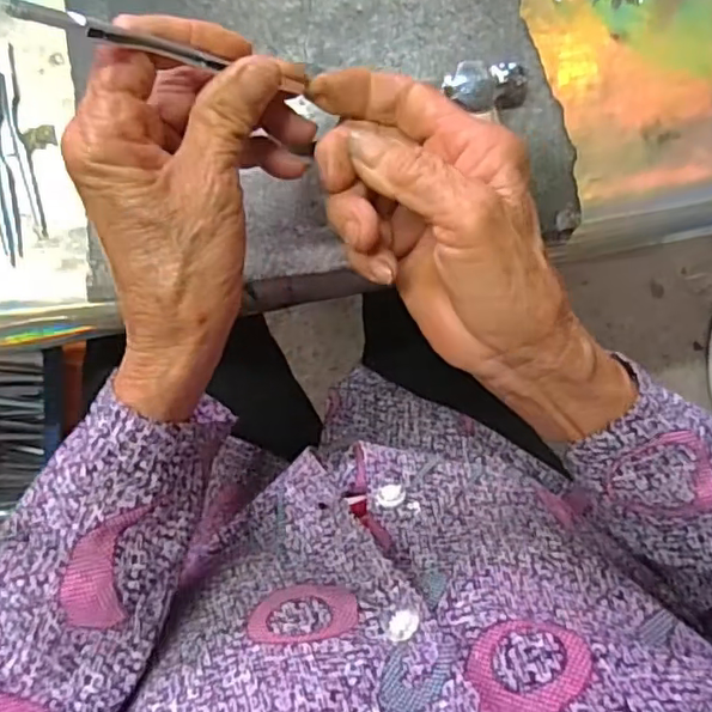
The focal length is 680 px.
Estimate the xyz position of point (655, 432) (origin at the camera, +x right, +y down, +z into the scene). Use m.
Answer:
(0.117, 0.028, 0.266)

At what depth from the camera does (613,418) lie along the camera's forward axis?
10.37 inches

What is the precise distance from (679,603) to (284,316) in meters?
0.70

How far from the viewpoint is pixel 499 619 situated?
24.3 centimetres

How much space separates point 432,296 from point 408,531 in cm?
11.5

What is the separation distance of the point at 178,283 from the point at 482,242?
101 mm

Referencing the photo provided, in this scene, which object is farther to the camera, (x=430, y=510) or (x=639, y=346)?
(x=639, y=346)

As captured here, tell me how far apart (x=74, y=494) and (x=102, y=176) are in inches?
4.43

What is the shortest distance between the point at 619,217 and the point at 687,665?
272mm

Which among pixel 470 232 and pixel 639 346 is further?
pixel 639 346

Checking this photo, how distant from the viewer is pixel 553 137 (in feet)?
1.14

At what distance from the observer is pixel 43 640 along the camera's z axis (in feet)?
0.85

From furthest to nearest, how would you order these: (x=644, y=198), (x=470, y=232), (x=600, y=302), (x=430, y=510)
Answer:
1. (x=600, y=302)
2. (x=644, y=198)
3. (x=430, y=510)
4. (x=470, y=232)

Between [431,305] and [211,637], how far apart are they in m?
0.15

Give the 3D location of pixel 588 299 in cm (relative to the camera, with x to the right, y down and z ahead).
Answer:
(34.0, -8.8, 98.4)

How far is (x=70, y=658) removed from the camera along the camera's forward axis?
10.36 inches

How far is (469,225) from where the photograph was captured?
0.728ft

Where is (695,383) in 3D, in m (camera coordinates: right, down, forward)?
(0.506, 0.035, 1.011)

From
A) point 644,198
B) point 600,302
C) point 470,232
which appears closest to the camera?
point 470,232

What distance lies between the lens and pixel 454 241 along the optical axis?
226 mm

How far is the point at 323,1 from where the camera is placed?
33.1 cm

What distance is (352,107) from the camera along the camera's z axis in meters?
0.26
